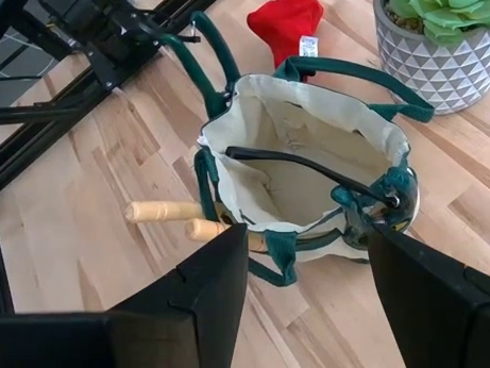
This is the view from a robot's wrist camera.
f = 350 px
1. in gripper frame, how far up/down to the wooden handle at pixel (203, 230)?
down 64 mm
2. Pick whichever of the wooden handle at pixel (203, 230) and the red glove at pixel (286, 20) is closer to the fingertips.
the wooden handle
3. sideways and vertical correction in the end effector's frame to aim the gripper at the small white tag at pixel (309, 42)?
right 22 mm; up 62 mm
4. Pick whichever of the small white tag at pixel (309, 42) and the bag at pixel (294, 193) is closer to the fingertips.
the bag
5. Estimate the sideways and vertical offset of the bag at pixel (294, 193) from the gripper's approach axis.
right 4 mm; down 111 mm
